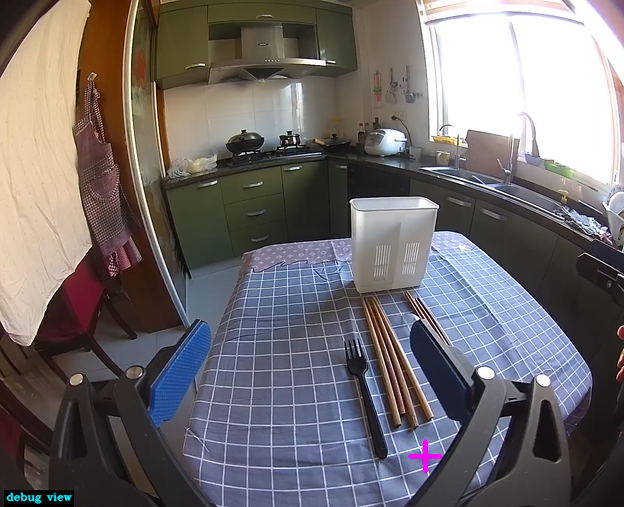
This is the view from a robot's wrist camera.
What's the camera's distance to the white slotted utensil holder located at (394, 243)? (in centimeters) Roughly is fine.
About 37 centimetres.
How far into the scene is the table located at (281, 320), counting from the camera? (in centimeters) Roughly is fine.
About 38 centimetres.
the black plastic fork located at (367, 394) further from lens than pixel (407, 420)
Yep.
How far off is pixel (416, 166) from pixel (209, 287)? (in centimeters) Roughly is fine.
About 163 centimetres.
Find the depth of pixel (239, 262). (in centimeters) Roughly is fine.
About 193 centimetres.
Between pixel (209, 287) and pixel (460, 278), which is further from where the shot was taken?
Pixel (209, 287).
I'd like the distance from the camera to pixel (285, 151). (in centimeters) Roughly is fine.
About 192 centimetres.
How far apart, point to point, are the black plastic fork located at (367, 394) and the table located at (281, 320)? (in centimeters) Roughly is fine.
About 18 centimetres.
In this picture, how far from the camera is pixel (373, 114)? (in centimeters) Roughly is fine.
About 186 centimetres.
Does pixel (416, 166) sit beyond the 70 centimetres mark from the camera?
Yep.
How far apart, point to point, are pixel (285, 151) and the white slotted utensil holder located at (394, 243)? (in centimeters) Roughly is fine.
About 181 centimetres.
